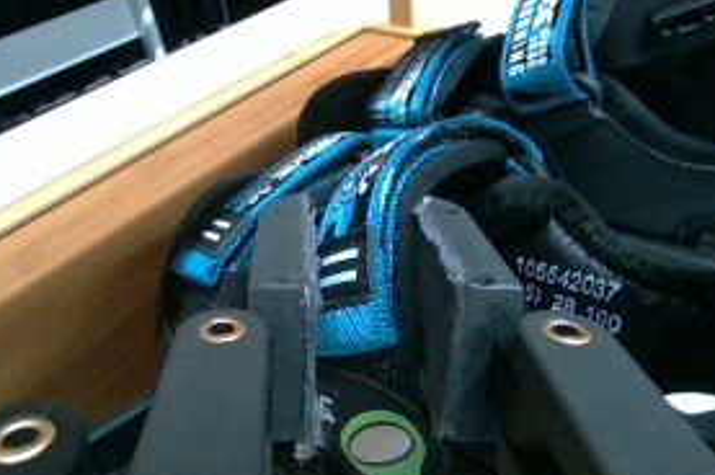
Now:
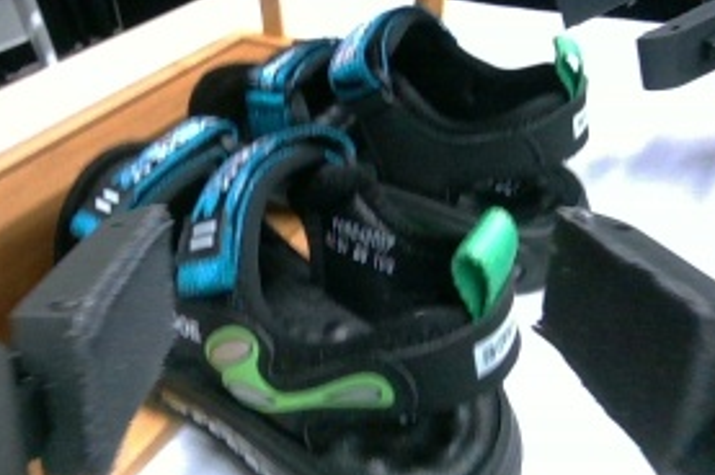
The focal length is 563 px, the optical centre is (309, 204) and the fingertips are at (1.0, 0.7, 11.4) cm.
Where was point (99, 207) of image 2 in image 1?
[207, 237]
